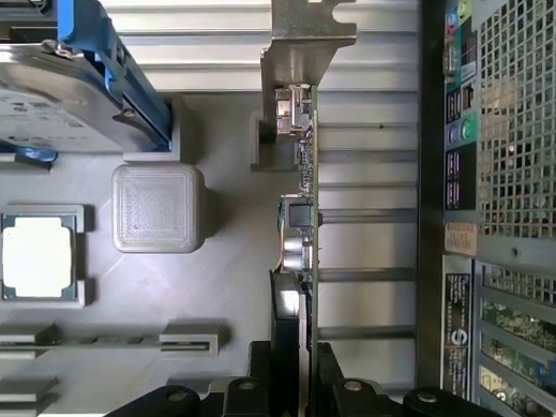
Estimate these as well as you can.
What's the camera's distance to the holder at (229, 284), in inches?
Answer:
11 inches.
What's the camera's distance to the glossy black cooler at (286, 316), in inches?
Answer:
6 inches.
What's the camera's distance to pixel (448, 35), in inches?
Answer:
10 inches.
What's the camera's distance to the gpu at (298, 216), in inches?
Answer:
6 inches.
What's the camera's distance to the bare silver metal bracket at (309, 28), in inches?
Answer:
5 inches.
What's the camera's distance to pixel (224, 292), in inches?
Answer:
11 inches.
